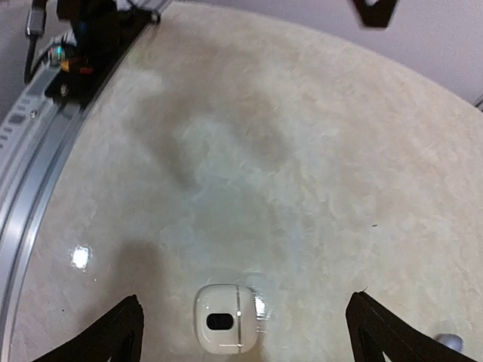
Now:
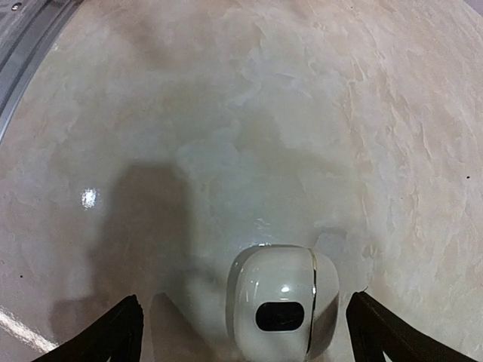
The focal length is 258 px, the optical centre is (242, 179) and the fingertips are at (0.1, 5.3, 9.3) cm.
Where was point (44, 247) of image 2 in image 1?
[79, 291]
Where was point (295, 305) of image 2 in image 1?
[227, 315]
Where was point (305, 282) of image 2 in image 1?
[233, 302]
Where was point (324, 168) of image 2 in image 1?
[249, 236]
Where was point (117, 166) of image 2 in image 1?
[124, 241]
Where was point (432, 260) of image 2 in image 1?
[340, 288]
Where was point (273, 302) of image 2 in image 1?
[215, 313]
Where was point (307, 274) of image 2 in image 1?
[234, 298]
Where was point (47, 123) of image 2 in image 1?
[75, 213]
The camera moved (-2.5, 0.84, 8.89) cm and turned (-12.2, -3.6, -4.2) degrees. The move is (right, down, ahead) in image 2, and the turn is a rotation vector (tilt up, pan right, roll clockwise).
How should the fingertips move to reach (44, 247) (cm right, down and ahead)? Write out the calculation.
Same point in image 1: (79, 291)
Lens distortion: significant, but it mostly cancels in the depth
With the camera's turn undone = (79, 291) rotated by (12.2, 3.6, 4.2) degrees = (105, 217)
Parallax in x = 105 - 44 = 61 px
Pixels from centre = 105 - 242 = -137 px
Depth = (focal length * move right - pixels from centre * move ahead) / parallax = (258 * (-2.5) - (-137) * 8.89) / 61 = (-645 - (-1217.93)) / 61 = 572.93 / 61 = 9.4 cm
Right of the camera: about -9.4 cm
Down from the camera: about 3.2 cm
From the fingertips = (right, down, depth) - fingertips = (-9.4, 3.2, 9.4) - (0.1, 5.3, 9.3) = (-9.5, -2.1, 0.1) cm
Between the fingers? no
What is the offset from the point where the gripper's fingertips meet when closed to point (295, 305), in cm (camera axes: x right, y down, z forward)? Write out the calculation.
Same point in image 1: (227, 315)
Lens distortion: too large to triangulate
Depth: about 9.0 cm
Right of the camera: about 2.0 cm
Down from the camera: about 4.8 cm
From the fingertips = (right, down, depth) - fingertips = (2.0, 4.8, 9.0) - (0.1, 5.3, 9.3) = (1.9, -0.5, -0.3) cm
Between the fingers? yes
